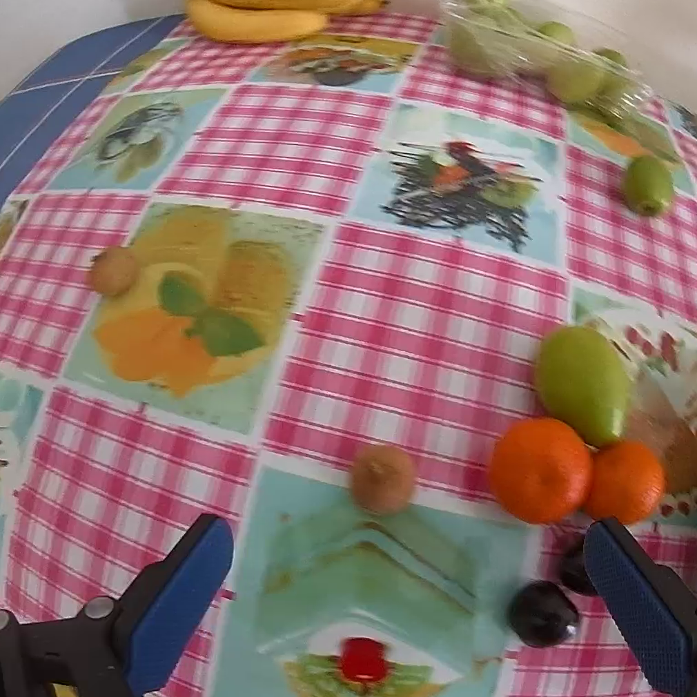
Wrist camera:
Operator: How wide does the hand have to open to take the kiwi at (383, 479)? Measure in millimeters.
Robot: approx. 24 millimeters
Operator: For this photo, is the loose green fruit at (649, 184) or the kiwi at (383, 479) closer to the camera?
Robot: the kiwi
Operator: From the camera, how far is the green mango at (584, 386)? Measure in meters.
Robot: approx. 0.15 meters
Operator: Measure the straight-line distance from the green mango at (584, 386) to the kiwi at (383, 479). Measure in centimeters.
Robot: approx. 8 centimeters
